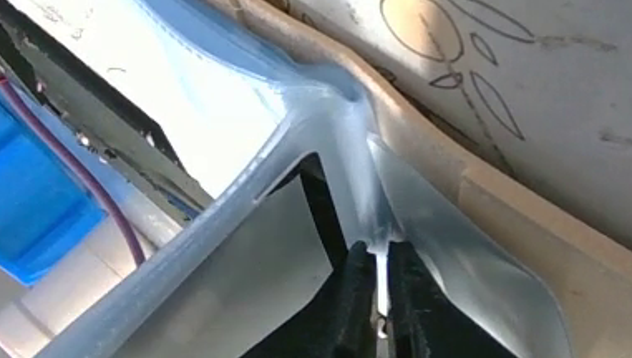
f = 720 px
- the spot at pixel (350, 42) distance from lens (centimetres): 10.0
- the spot at pixel (146, 322) z distance from camera (centimetres): 9.4
- depth of the spot at pixel (70, 266) (centimetres): 73.9
- measured depth of the spot at pixel (53, 75) (centimetres): 33.3
- nearer the camera, the spot at pixel (438, 153) or the spot at pixel (322, 217): spot at pixel (438, 153)
